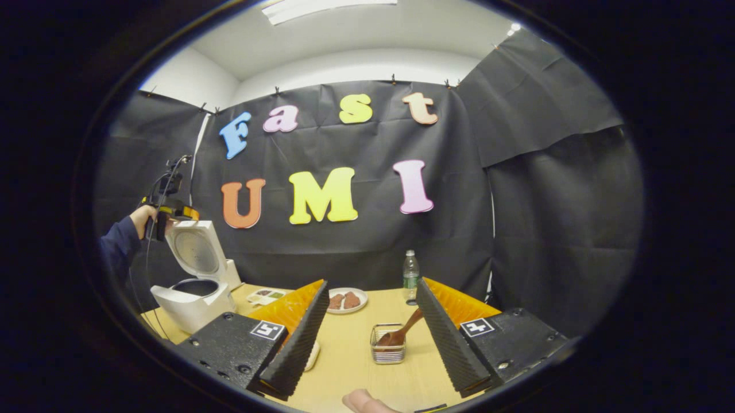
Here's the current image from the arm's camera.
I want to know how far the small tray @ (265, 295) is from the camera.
About 65.9 cm.
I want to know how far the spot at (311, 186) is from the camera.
About 93.5 cm.
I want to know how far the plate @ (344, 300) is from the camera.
About 64.7 cm.
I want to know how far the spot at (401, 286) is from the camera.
About 86.9 cm.
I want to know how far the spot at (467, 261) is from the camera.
About 86.0 cm.
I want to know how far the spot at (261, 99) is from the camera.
About 88.6 cm.
